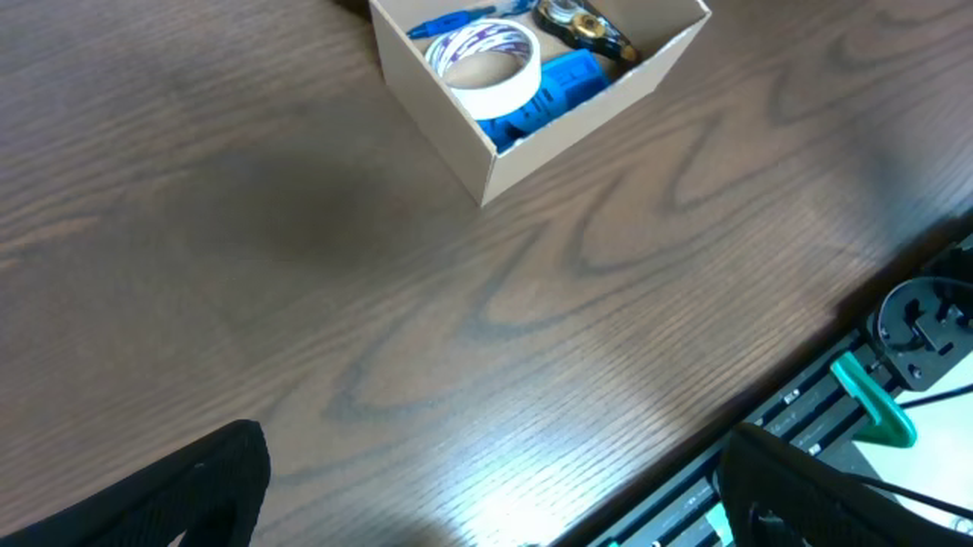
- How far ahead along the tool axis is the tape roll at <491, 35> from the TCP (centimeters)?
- Roughly 38 cm.
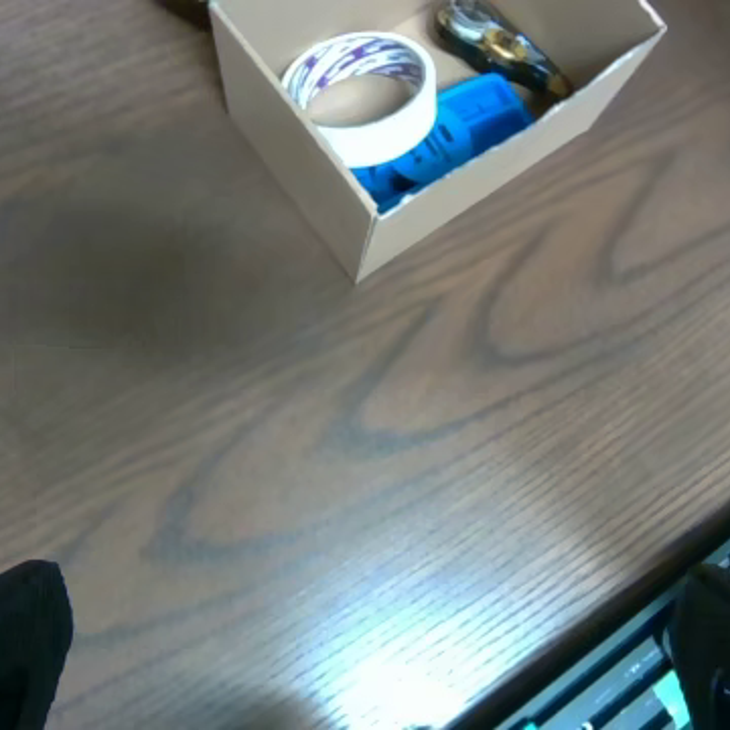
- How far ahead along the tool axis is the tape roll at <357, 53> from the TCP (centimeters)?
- Roughly 38 cm.
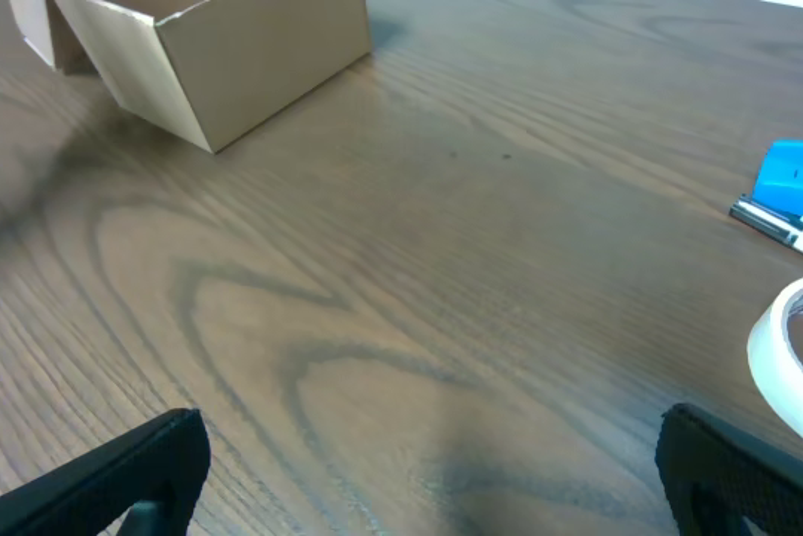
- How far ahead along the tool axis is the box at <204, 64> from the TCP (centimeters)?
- Roughly 28 cm.
